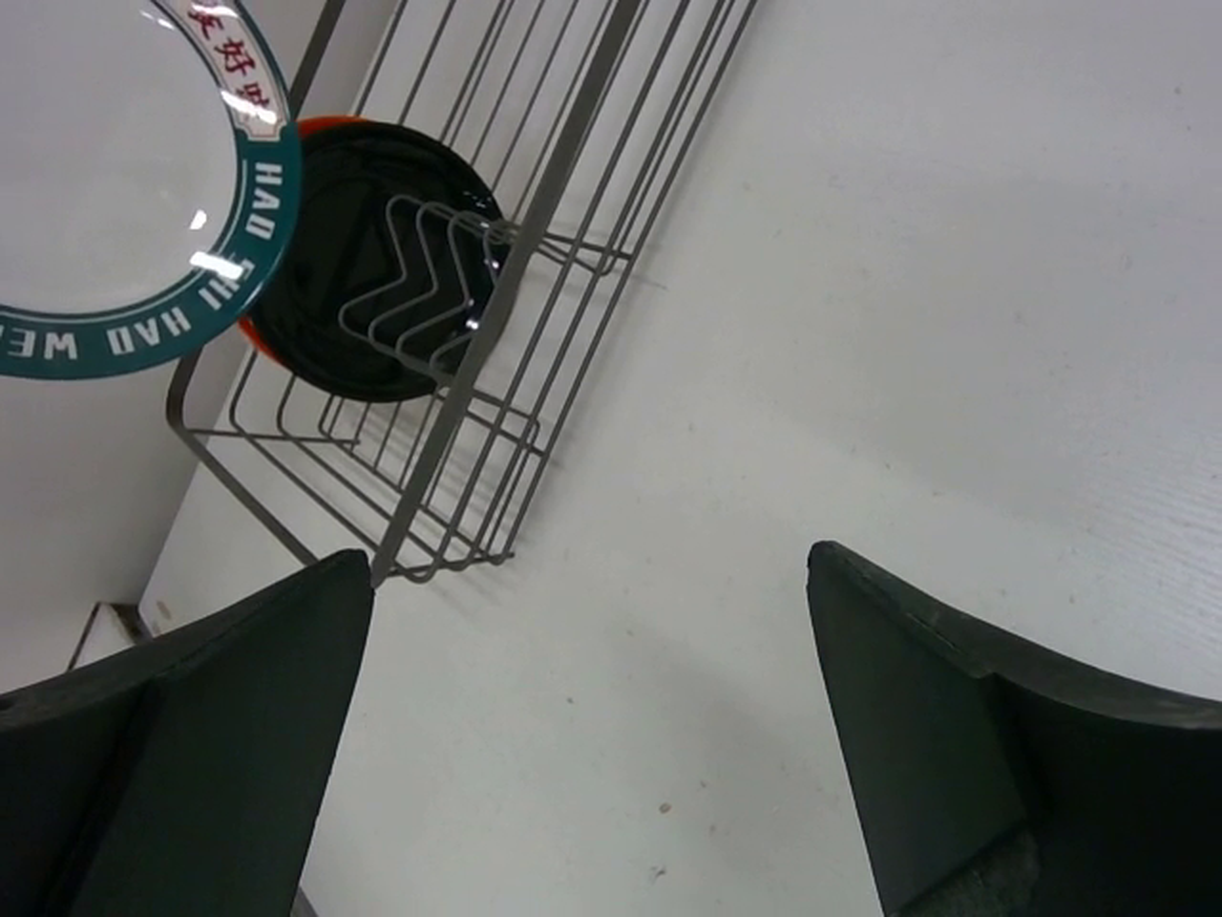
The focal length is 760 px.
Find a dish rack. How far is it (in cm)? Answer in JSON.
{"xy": [537, 128], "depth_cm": 47.8}
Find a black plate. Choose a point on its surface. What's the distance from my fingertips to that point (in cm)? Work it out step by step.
Where the fingertips would meet: pixel (588, 561), depth ~ 14.9 cm
Black plate: pixel (340, 256), depth ~ 40.2 cm
Forward = object depth - fingertip depth = 40.2 - 14.9 = 25.3 cm
Right of the fingertips ~ -14.1 cm
Down from the fingertips ~ -13.0 cm
Straight-line distance = sqrt(forward**2 + right**2 + down**2) = sqrt(25.3**2 + (-14.1)**2 + (-13.0)**2) = 31.7 cm
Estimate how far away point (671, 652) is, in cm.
34.7
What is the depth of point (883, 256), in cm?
32.5
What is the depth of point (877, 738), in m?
0.11
